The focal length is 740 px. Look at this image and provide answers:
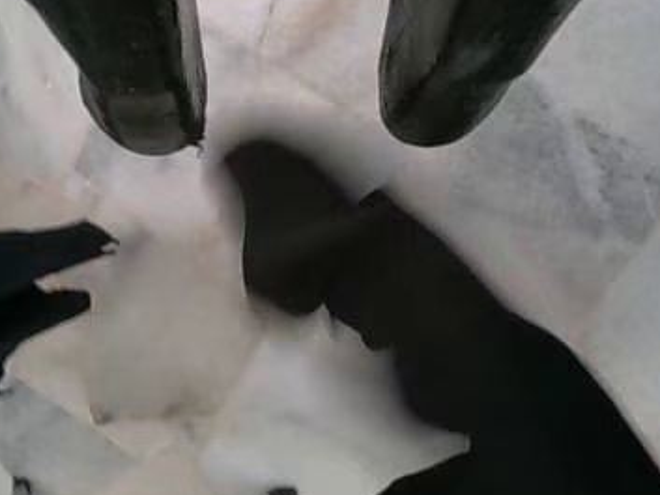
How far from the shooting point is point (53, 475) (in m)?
1.10

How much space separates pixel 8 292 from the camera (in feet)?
2.27

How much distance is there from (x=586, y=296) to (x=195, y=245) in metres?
0.44

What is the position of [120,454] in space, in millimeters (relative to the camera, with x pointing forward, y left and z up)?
(1040, 296, -292)

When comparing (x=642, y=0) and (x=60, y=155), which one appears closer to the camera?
(x=642, y=0)

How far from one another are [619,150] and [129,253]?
0.58 meters

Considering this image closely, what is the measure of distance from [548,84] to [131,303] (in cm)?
57.2

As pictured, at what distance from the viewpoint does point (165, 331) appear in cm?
96.1

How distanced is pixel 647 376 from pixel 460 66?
791mm

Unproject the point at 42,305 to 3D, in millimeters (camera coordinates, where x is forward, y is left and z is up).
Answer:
(769, 307, -62)

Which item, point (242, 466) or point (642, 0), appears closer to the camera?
point (642, 0)

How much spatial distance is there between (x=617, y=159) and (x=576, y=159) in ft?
0.12

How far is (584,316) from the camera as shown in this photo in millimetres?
798

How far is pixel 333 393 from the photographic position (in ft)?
2.97

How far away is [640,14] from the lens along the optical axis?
70.5cm

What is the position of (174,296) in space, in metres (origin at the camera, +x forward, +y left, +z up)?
(0.941, 0.199, -0.061)

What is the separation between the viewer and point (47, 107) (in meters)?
0.94

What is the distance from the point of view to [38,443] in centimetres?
109.0

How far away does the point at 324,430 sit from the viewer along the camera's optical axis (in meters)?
0.92

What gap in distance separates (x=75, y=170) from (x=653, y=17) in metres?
0.68
